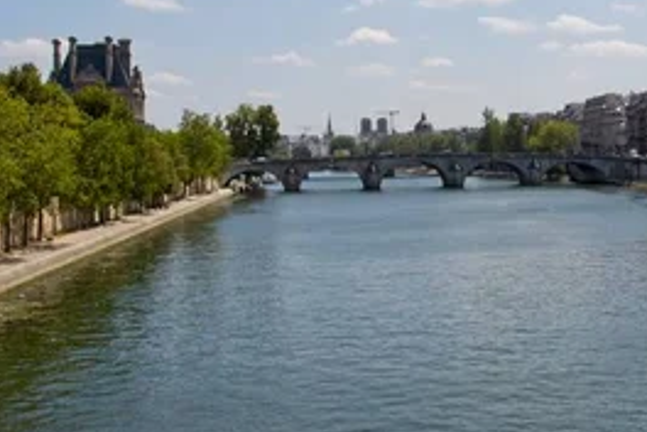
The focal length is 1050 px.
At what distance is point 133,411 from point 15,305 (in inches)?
812

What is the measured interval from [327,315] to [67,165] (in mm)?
29054

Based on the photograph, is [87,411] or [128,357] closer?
[87,411]

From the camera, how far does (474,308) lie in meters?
40.8

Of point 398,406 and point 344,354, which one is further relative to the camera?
point 344,354

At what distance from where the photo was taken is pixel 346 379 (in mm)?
28636

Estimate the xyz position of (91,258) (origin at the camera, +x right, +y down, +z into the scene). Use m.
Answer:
(-13.60, 2.49, 64.05)

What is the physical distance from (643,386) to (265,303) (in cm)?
2015

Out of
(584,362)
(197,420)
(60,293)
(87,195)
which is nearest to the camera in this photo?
(197,420)

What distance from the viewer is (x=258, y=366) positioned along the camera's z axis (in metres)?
30.9

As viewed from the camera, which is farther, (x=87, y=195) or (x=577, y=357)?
(x=87, y=195)

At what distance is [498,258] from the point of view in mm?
59155

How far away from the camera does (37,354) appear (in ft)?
112

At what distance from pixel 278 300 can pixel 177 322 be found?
19.5ft

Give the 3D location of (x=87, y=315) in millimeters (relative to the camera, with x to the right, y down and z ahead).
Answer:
(-9102, 3819, 42118)

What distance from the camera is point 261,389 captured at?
28031 mm

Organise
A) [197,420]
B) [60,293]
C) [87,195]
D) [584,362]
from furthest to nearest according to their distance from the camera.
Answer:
[87,195], [60,293], [584,362], [197,420]

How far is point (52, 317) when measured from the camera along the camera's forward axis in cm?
4166

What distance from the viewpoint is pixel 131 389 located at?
94.5 ft

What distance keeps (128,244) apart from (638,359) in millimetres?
49850

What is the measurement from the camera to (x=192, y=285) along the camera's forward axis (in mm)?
50804

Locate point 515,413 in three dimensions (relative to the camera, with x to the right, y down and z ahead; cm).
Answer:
(452, 462, 2460)

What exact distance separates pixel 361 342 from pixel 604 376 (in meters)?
8.75
